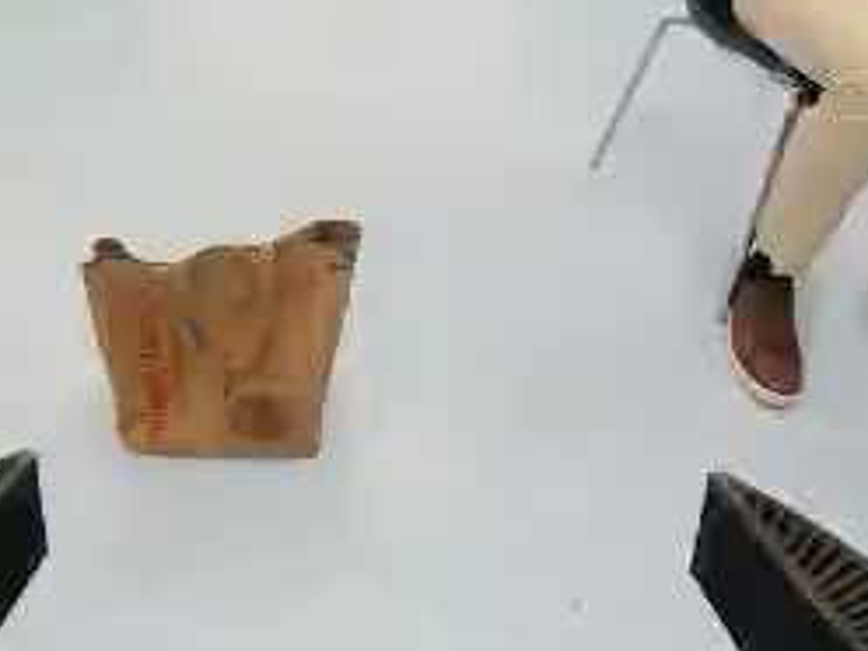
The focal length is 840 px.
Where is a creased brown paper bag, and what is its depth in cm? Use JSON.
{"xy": [225, 355], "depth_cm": 108.9}
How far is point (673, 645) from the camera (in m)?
0.98
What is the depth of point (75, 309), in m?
1.38
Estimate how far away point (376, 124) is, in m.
1.89
